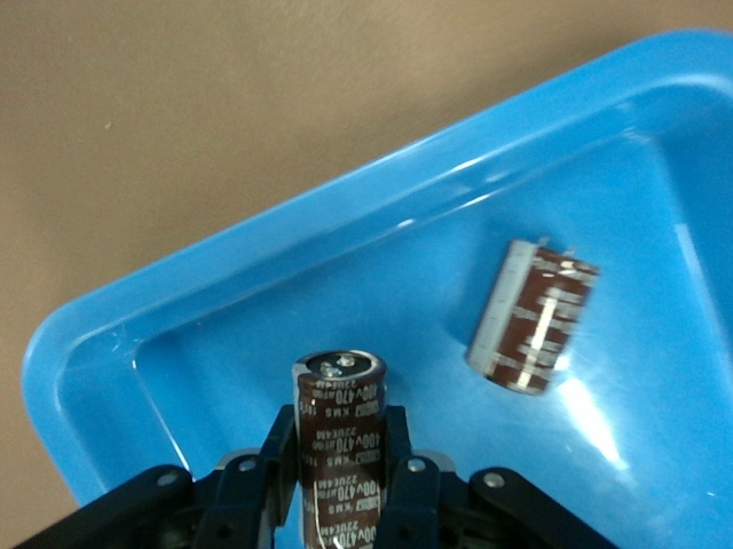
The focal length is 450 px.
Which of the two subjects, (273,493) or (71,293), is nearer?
(273,493)

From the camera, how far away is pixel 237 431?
0.182m

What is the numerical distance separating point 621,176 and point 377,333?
0.104 meters

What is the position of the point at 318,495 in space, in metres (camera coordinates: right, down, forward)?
(-0.015, 0.065, 0.133)

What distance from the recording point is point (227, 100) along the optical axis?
0.530 ft

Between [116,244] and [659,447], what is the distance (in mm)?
227

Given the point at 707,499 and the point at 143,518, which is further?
the point at 707,499

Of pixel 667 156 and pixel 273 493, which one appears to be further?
pixel 667 156

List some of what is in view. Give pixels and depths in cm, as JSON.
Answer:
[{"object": "brown capacitor", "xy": [340, 395], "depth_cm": 12.9}]

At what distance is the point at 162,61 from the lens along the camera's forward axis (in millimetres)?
161

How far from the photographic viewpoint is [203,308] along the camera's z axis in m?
0.168

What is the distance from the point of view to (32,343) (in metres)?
0.151

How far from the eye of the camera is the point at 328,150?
0.531ft

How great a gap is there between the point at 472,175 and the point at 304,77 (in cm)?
7.1

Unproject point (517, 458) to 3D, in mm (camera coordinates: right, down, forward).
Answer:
(58, 71, 176)

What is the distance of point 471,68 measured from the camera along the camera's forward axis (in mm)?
154

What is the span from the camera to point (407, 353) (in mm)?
171

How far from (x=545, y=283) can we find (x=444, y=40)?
0.090m
